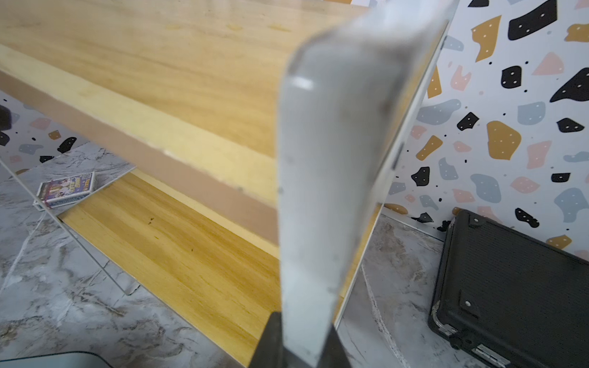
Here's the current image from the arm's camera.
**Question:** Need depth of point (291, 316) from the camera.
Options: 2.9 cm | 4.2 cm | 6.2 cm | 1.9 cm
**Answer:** 6.2 cm

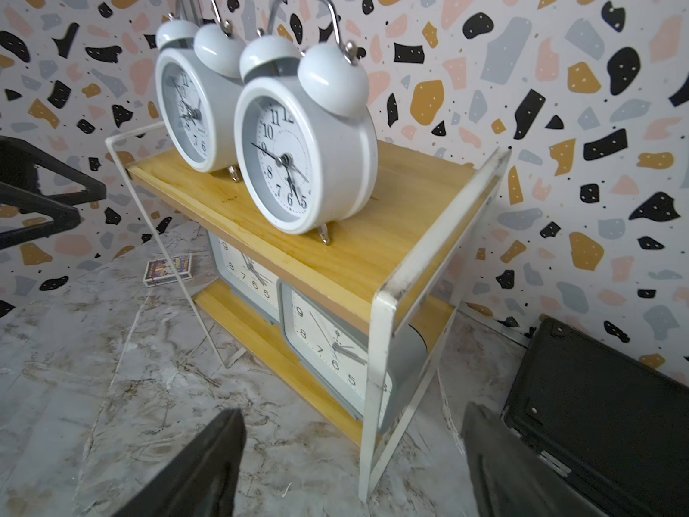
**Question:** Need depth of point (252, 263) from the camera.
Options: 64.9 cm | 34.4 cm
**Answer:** 34.4 cm

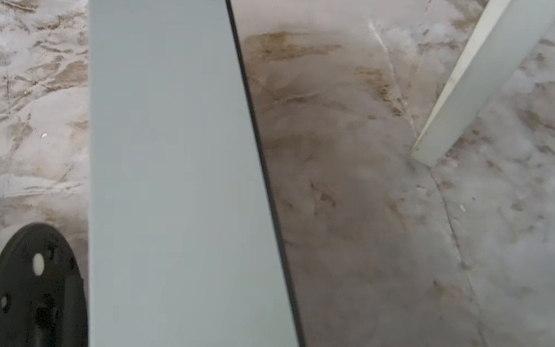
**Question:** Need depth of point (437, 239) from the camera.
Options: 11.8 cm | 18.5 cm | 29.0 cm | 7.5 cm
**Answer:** 18.5 cm

